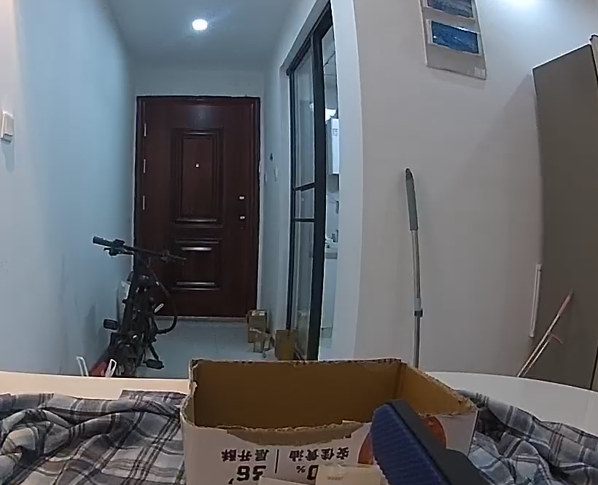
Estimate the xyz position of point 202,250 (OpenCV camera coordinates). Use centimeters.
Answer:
(-91.6, 7.2, 419.9)

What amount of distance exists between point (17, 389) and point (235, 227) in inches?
150.15

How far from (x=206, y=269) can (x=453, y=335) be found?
2.866m

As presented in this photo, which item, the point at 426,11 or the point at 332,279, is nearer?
the point at 426,11

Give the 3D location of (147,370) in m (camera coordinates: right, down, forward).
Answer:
(-0.893, 0.775, 2.511)

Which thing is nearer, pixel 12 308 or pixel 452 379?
pixel 452 379

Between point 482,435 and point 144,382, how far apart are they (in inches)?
17.34

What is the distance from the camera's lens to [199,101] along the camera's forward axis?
13.514 feet

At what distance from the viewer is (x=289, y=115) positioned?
3390 mm

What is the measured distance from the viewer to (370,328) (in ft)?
5.652

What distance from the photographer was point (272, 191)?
3.872m

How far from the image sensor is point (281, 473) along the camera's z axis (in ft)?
0.876

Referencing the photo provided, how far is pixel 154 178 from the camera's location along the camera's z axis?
4.061 metres

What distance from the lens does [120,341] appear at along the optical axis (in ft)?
6.550

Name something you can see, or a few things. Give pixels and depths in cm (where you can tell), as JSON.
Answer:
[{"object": "open cardboard box", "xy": [303, 429], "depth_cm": 27.1}, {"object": "bicycle", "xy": [139, 312]}, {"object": "plaid cloth", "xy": [70, 480], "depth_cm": 29.1}]

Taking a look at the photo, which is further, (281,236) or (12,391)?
(281,236)

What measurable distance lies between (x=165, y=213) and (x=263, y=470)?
4.055m

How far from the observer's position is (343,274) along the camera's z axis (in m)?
1.890
